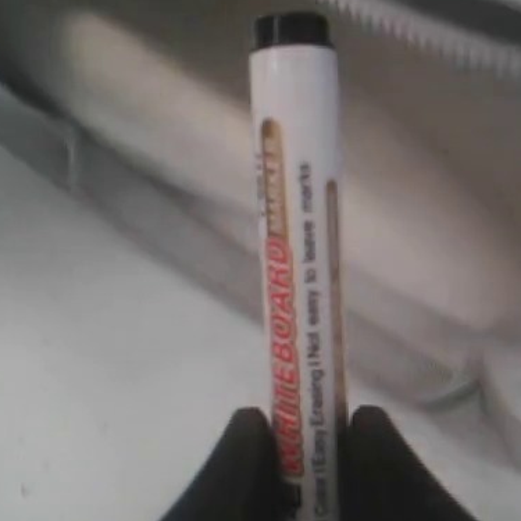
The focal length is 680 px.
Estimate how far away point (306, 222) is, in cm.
10.0
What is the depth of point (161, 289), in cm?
23.8
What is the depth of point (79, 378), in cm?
22.8
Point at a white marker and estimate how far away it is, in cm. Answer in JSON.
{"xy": [300, 285], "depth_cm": 10.2}
